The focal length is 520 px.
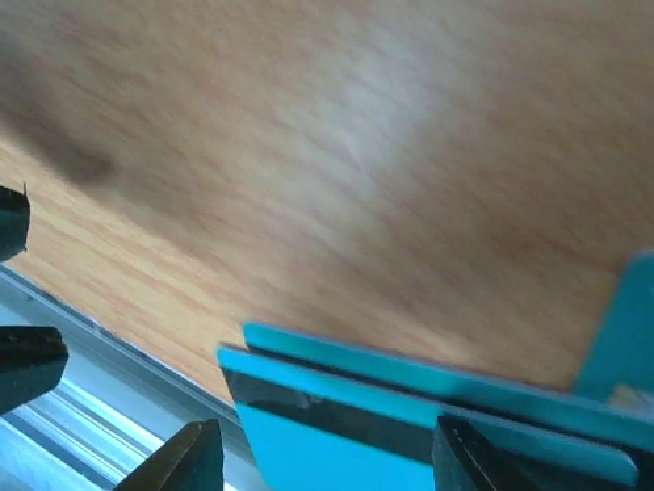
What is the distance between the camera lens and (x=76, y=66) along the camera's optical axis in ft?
0.306

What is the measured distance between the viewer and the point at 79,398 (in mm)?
178

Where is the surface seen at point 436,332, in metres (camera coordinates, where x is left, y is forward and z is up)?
(-0.018, 0.086, -0.015)

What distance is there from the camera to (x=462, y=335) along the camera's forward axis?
0.084m

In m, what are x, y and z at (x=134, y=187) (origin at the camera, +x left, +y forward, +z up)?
(0.039, 0.103, 0.012)

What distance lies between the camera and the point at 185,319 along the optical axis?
0.120 meters

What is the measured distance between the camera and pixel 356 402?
0.344 feet

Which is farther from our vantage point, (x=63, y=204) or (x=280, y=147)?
(x=63, y=204)

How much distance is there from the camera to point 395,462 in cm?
11.0

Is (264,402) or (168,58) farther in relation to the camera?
(264,402)

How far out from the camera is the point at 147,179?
0.100m

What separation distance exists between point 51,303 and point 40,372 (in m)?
0.106

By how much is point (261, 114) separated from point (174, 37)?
0.71 inches

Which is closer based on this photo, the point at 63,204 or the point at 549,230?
the point at 549,230

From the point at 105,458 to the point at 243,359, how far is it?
0.386ft

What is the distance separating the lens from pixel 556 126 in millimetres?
61

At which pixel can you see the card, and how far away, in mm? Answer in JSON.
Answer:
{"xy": [355, 440], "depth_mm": 112}

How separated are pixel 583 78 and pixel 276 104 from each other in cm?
4.1
